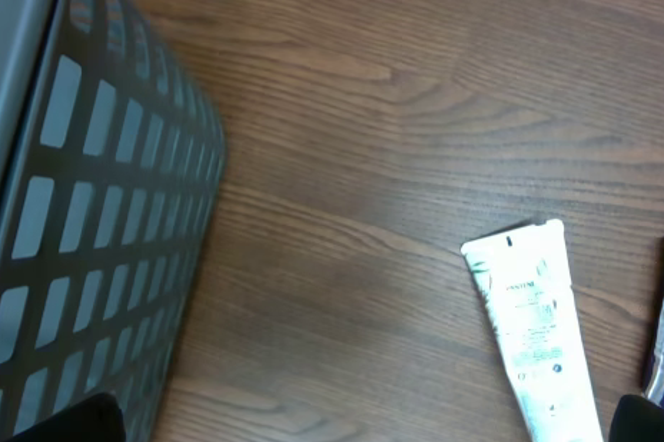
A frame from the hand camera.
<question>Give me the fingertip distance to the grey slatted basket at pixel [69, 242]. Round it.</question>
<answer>Approx. 5 in</answer>
